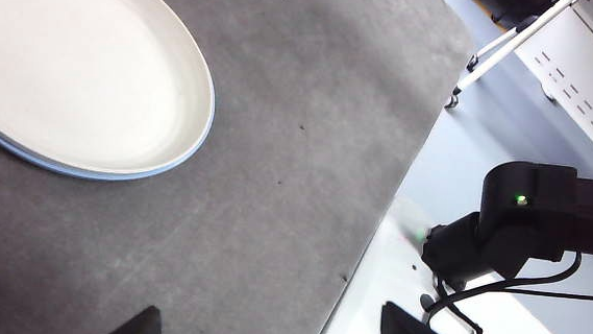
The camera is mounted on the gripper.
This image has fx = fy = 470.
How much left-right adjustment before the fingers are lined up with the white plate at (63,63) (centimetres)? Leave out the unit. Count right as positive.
-16.0

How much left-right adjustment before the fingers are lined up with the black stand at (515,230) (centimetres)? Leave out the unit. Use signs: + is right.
19.7

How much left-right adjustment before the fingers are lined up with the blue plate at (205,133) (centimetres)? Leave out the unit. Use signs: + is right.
-5.6

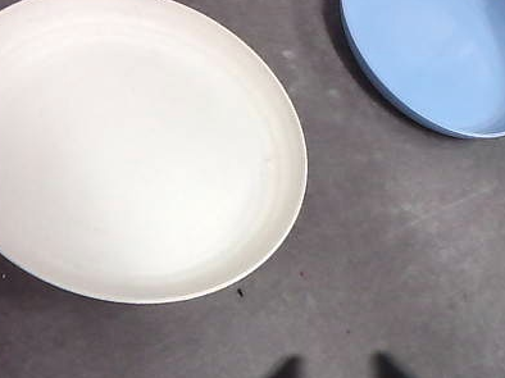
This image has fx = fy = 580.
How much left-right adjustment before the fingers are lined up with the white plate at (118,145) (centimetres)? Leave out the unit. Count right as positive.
-13.2

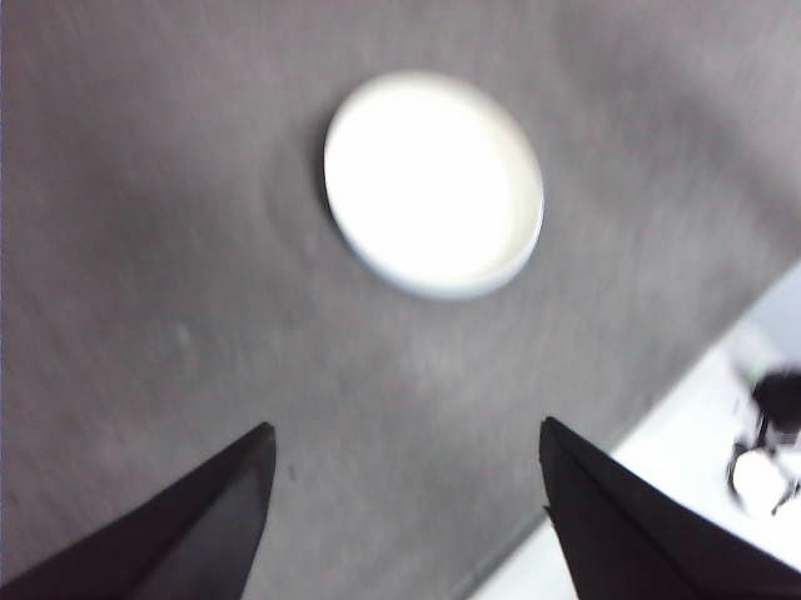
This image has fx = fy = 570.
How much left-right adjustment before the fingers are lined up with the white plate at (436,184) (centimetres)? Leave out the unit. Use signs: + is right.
2.3

